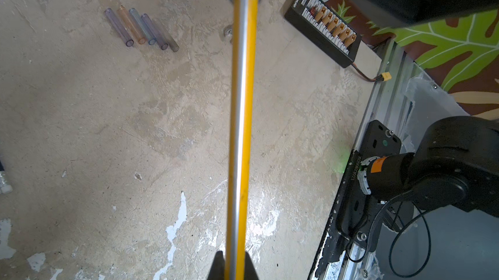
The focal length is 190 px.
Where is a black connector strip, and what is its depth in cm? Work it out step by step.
Position in the image: (323, 27)
Opposite edges: (311, 42), (336, 13)
Span in the image = √((336 - 311)² + (42 - 13)²) = 38 px
True span ≈ 6.9 cm
Distance = focal length × true span / span in the image = 190 × 6.9 / 38 = 34.5 cm
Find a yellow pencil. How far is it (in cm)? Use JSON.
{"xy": [243, 117], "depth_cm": 6.0}
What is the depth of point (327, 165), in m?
0.306
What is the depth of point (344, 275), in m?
0.278
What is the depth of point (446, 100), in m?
0.422
